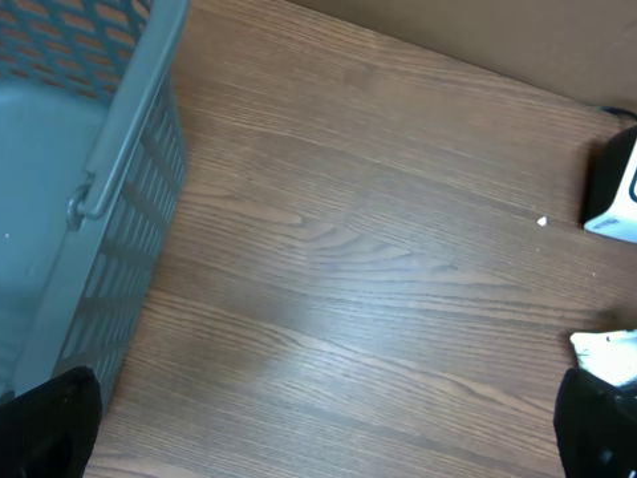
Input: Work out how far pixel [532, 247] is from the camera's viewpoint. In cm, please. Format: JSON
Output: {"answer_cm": 51.9}
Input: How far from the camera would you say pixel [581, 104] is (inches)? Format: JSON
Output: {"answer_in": 22.0}
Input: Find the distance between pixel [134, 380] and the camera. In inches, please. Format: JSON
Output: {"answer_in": 17.4}
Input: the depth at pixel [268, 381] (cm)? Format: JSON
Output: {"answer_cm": 45.7}
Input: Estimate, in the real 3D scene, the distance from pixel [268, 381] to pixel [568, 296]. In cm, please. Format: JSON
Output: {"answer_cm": 36.9}
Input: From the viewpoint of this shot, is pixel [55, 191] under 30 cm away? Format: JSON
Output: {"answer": false}
